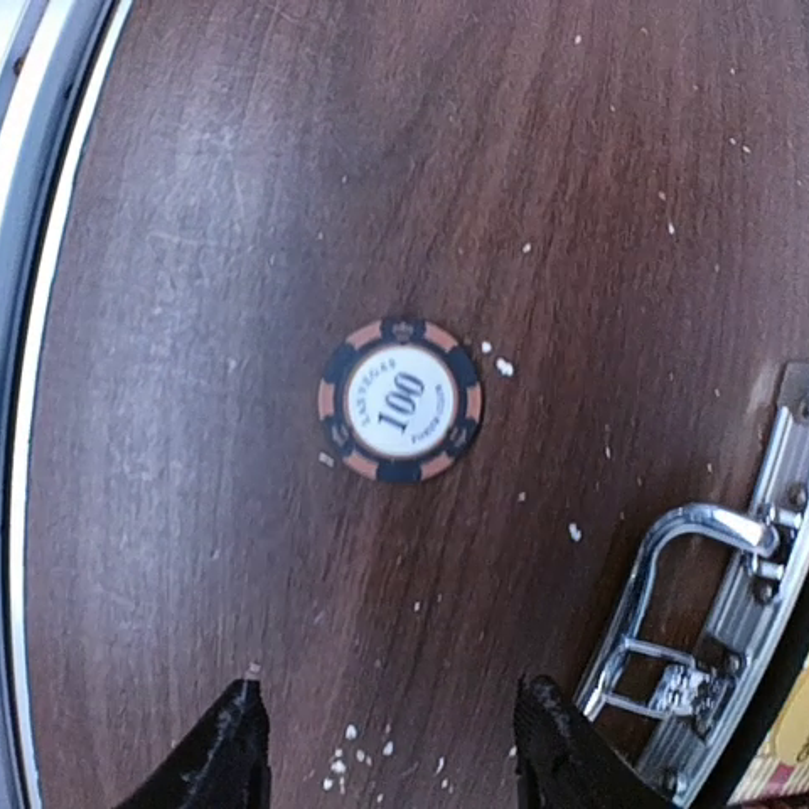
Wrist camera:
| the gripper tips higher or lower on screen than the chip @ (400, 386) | lower |
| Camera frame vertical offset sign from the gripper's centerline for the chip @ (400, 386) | up |
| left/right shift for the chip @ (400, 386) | 0.2 cm right |
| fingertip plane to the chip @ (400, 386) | 6.7 cm |
